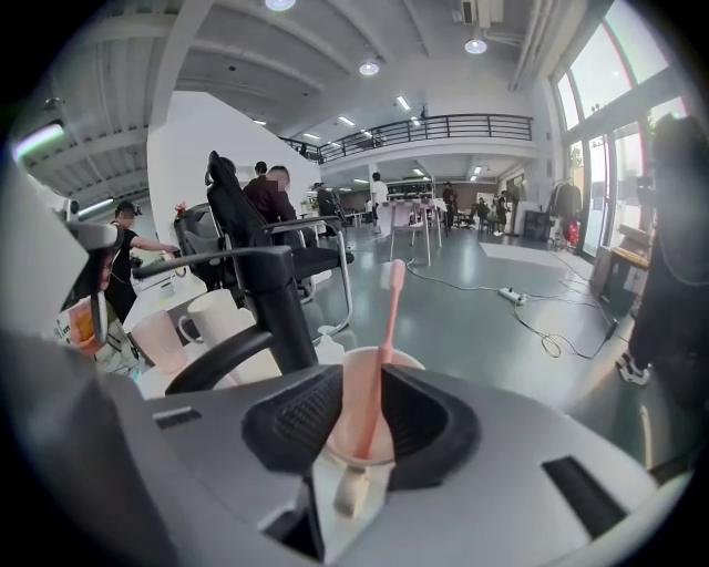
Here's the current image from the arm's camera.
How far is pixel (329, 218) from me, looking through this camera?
~72.1 cm
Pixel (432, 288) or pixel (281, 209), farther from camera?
pixel (432, 288)
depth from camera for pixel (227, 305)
~24.2 cm
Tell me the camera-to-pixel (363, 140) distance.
~494.6 cm
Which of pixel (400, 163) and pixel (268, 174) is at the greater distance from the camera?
pixel (400, 163)
